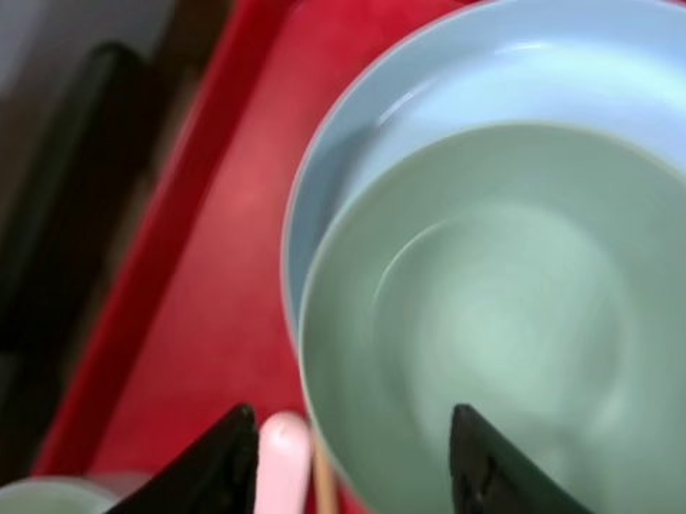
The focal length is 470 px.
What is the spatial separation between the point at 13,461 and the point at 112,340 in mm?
84

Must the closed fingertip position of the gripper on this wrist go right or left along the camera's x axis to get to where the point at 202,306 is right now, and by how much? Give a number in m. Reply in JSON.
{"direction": "left", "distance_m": 0.062}

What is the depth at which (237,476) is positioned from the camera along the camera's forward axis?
0.081 m

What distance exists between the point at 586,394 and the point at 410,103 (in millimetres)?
122

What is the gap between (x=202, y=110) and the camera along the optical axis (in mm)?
193

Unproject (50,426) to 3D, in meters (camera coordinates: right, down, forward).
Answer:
(-0.134, 0.078, 0.214)

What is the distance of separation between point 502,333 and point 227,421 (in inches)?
4.43

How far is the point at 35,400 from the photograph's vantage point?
217 mm

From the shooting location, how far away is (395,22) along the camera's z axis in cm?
19.2

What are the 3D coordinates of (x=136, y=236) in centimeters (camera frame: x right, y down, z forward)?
(-8.6, -0.9, 19.4)

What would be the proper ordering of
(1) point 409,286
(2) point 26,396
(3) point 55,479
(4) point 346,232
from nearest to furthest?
(4) point 346,232, (1) point 409,286, (3) point 55,479, (2) point 26,396

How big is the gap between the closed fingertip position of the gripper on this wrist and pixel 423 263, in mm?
85

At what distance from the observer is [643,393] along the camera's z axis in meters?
0.150

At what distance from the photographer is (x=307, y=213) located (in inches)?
6.93

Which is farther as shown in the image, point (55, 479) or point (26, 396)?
point (26, 396)

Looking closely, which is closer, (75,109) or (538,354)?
(538,354)

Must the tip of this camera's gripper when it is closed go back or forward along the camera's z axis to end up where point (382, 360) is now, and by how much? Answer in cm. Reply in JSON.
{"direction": "forward", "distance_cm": 7.0}

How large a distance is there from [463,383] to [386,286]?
0.045 meters

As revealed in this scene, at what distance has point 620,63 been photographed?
0.514 ft

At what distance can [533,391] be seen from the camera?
0.160m

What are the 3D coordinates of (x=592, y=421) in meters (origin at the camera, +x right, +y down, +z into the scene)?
(0.085, 0.056, 0.154)

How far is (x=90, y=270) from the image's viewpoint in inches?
8.51

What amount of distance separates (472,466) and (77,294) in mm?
202

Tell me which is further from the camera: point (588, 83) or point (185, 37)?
point (185, 37)

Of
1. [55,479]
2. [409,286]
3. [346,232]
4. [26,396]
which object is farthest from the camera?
[26,396]

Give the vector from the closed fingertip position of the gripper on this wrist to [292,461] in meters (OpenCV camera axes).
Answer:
(-0.021, 0.043, 0.081)
